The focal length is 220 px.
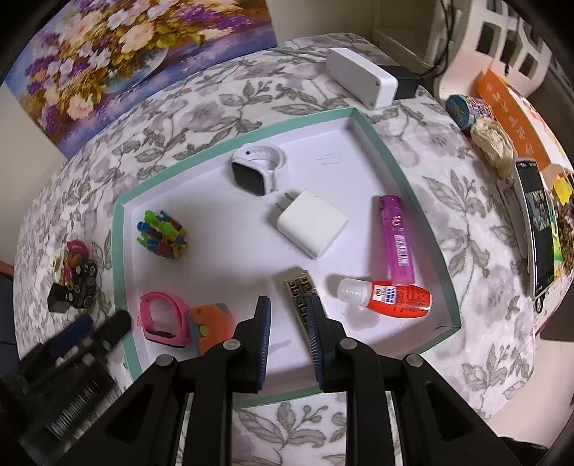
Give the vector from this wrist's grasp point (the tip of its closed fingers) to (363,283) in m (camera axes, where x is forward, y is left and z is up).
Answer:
(0.026, -0.057, 0.009)

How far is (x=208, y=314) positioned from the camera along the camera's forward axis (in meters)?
0.159

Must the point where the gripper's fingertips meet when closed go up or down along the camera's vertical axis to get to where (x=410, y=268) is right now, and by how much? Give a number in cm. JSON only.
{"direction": "up", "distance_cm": 2.0}

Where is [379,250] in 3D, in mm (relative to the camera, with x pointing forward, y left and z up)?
(175, -79, -4)

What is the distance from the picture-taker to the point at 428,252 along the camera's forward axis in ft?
0.509

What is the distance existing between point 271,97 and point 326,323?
0.282m

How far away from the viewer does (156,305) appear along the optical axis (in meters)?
0.189

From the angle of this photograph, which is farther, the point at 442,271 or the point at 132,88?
the point at 132,88

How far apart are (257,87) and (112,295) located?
0.340m

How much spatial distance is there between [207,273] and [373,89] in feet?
0.886

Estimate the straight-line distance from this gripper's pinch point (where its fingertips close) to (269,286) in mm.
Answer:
53

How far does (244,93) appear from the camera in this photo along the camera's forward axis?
0.255m

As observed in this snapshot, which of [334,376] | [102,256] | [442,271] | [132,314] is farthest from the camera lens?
[102,256]

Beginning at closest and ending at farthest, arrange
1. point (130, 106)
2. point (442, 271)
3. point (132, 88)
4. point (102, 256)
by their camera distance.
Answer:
1. point (442, 271)
2. point (102, 256)
3. point (132, 88)
4. point (130, 106)

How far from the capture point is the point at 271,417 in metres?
0.150

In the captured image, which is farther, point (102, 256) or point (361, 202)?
point (102, 256)

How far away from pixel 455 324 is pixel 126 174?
0.426 m

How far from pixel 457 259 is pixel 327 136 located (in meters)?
0.184

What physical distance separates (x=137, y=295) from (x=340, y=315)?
209 millimetres

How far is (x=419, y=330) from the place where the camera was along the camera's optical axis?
15.2 centimetres

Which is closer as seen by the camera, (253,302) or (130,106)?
(253,302)

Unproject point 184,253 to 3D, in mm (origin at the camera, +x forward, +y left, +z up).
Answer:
(199, 99, -7)

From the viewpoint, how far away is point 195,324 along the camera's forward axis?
0.524ft

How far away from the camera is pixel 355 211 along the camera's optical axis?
18.7 cm

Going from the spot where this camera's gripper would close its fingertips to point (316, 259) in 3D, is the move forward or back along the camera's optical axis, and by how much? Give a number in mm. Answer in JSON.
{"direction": "forward", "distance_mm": 51}

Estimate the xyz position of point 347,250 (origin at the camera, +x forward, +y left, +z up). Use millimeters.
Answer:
(179, -52, -3)

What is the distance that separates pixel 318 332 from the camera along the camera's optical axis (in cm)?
8.9
